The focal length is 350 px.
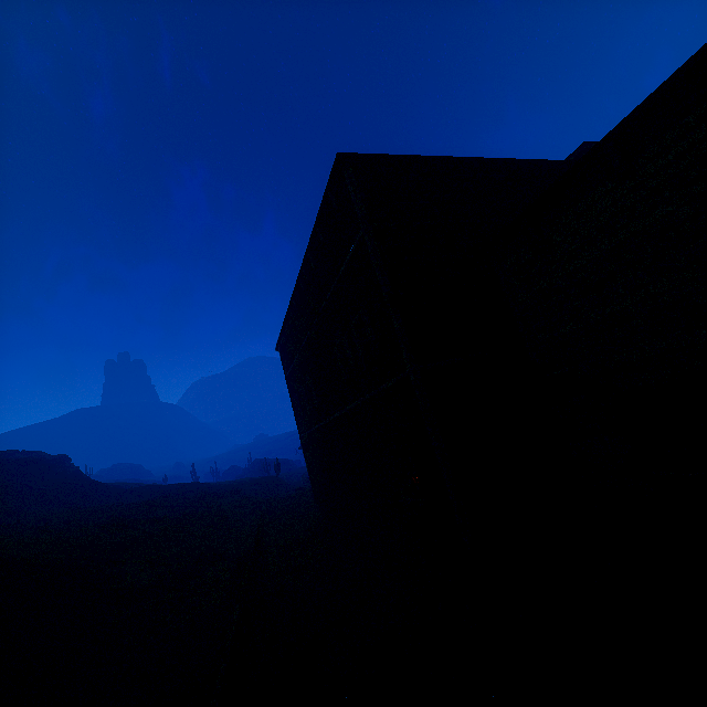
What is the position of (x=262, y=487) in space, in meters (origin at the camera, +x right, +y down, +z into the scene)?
(-11.55, 17.00, 44.78)

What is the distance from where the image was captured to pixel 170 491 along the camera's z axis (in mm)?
41594

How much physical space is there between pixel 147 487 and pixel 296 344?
129 feet

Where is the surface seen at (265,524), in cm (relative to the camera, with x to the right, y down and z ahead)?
(-613, 1191, 2467)

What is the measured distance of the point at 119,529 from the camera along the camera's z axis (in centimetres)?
1955

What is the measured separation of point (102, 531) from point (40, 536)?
258 centimetres

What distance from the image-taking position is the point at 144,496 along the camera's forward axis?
3997cm

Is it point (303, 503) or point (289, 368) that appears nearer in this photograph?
point (289, 368)

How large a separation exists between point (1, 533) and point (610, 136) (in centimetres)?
3518

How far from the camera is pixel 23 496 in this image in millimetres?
33219

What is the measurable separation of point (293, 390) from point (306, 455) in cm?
410

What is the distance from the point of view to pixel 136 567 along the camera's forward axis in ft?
50.4

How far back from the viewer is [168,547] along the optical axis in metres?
18.2

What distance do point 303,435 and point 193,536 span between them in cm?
867

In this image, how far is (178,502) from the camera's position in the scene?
116ft

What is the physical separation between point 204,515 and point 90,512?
1346cm

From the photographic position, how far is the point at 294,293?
16547mm

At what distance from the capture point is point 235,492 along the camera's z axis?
39.0m

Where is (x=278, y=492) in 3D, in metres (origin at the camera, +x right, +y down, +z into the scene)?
(-9.35, 17.39, 44.34)
